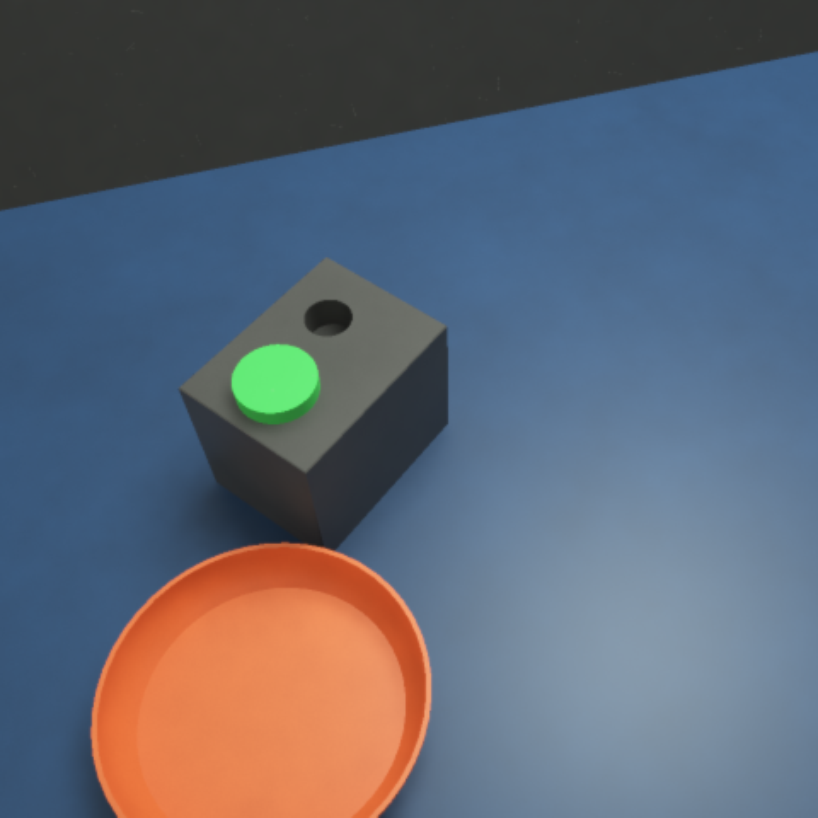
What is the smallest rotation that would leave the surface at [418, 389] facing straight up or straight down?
90 degrees.
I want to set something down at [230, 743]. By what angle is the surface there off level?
0 degrees.
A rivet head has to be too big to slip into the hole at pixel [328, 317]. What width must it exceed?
1.9cm.
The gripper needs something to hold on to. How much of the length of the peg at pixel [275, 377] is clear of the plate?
0.7cm.
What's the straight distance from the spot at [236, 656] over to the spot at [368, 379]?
12.0cm.
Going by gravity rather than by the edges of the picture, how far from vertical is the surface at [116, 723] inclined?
27 degrees.
